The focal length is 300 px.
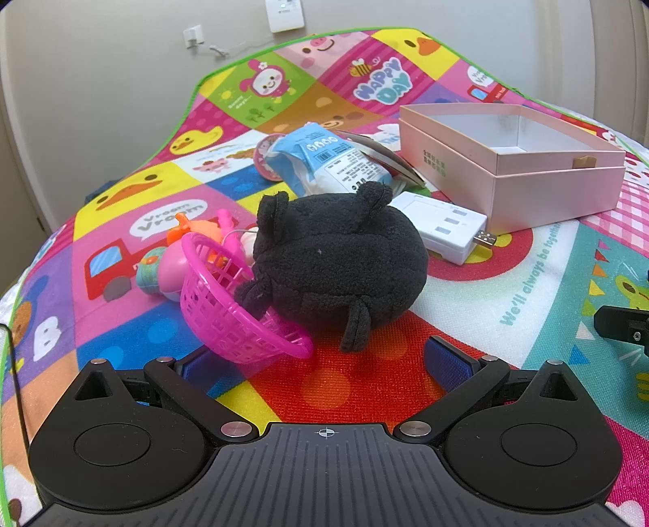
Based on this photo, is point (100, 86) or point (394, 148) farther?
point (100, 86)

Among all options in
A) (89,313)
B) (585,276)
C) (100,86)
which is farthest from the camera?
(100,86)

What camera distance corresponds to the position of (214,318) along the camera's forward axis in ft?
0.347

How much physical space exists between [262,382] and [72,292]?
21.4 centimetres

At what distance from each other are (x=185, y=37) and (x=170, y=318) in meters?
1.334

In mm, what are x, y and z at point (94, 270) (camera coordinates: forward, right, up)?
(227, -219, -3)

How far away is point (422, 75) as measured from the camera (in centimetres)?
58.1

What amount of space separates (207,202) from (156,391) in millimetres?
272

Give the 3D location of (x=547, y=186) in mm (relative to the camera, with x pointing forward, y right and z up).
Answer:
(184, 174, 63)

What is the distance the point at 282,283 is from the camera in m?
0.124

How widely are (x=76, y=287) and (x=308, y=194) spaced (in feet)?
0.760

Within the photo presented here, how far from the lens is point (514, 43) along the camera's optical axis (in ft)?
2.673

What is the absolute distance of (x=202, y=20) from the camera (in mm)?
862

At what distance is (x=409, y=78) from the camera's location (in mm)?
582

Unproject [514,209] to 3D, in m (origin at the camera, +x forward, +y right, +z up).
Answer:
(0.194, 0.143, 0.043)

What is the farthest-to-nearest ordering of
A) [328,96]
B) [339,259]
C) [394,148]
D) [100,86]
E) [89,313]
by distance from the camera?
[100,86] > [328,96] > [394,148] > [89,313] > [339,259]

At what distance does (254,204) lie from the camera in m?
0.300

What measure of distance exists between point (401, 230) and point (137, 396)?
0.122 metres

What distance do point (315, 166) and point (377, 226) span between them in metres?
0.119

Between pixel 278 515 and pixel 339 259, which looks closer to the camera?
pixel 278 515

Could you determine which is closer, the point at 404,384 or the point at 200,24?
the point at 404,384

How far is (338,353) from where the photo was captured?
147 mm

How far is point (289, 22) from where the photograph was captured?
34.01 inches
